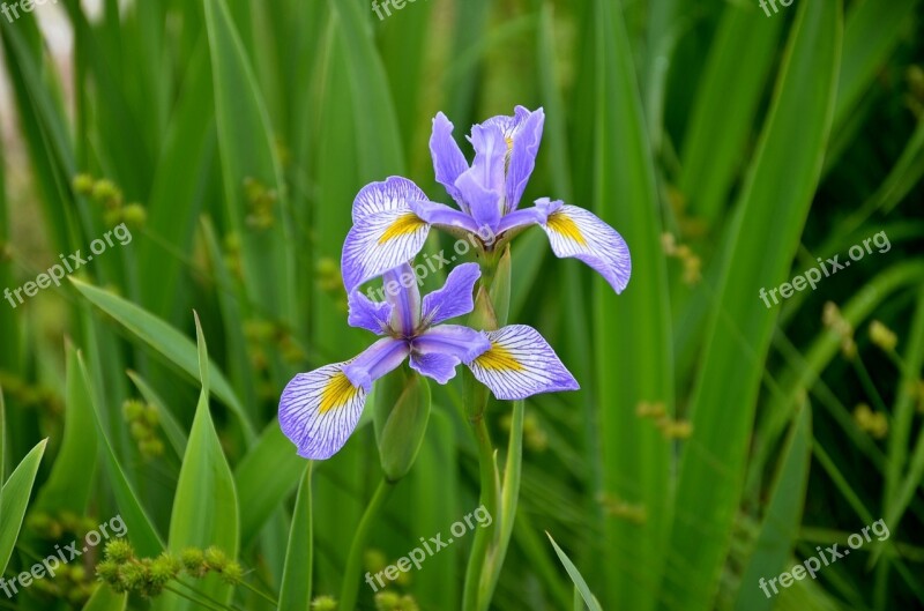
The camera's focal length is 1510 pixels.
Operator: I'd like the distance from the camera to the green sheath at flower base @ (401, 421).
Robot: 0.413 metres
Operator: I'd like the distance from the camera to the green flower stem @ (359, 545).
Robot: 0.430 metres
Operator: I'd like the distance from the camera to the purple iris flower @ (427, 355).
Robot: 0.402 metres
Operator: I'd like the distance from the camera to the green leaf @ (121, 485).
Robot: 0.460 metres
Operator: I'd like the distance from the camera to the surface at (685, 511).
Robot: 0.568 metres
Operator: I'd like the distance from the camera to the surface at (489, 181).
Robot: 0.400 metres
